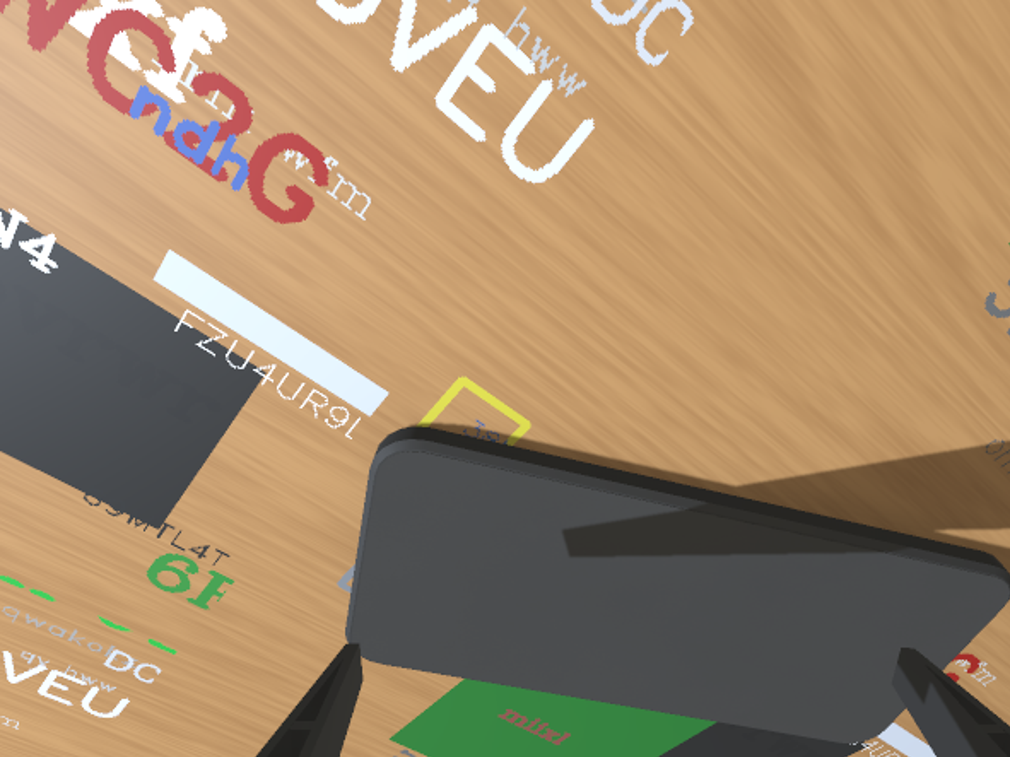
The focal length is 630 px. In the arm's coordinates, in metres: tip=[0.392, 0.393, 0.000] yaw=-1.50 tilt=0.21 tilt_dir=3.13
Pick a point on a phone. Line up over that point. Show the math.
Phone: pixel (650, 590)
Going straight down, the gripper lands at: (615, 538)
Gap right in the picture ≈ 0.010 m
Gap up in the picture ≈ -0.018 m
Picture right, in the arm's axes = (cos(yaw), sin(yaw)) = (cos(-1.50), sin(-1.50)) = (0.071, -0.997)
Picture up, in the arm's axes = (-sin(yaw), cos(yaw)) = (0.997, 0.071)
Move = gap right × picture right + gap up × picture up = 0.010 × (0.071, -0.997) + (-0.018) × (0.997, 0.071) = (-0.017, -0.011) m
Goal = tip + move = (0.392, 0.393) + (-0.017, -0.011) = (0.375, 0.382) m
Distance to move = √((-0.017)² + (-0.011)²) = 0.02025 m
Lined up before moving (within 0.02 m)? 0.02025 ≥ 0.02, so no
